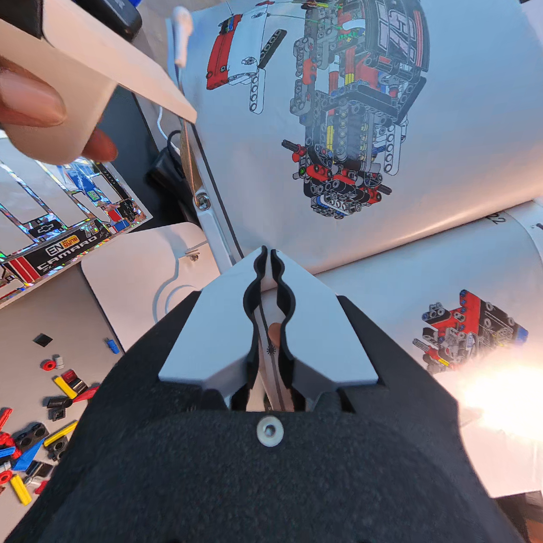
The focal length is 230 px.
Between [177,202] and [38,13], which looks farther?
[177,202]

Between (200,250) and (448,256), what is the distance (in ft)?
0.980

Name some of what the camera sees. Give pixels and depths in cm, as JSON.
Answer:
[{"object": "shiny sticker sheet", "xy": [58, 223], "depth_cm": 21.8}, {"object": "worktop", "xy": [44, 320], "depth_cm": 20.0}, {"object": "instruction booklet", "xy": [440, 117], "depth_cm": 12.5}]

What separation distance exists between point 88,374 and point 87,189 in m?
0.189

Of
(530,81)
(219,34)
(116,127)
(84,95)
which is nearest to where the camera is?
(84,95)

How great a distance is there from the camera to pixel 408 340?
0.142 meters

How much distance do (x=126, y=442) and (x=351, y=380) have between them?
5.6 cm

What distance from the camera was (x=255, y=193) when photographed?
0.461 ft

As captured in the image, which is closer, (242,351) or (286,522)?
(286,522)

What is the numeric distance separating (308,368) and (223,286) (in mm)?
50

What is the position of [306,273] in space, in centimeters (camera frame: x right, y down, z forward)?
(1.7, 0.1, 10.8)

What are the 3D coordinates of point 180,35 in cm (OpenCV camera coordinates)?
(-6.0, -15.6, 15.0)

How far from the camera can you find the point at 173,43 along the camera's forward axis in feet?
0.503

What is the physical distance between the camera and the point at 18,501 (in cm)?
17.1

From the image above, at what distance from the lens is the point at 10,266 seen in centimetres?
18.7

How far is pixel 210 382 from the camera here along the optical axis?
0.207 feet

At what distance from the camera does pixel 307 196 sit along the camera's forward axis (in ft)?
0.447

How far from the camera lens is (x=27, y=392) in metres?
0.185
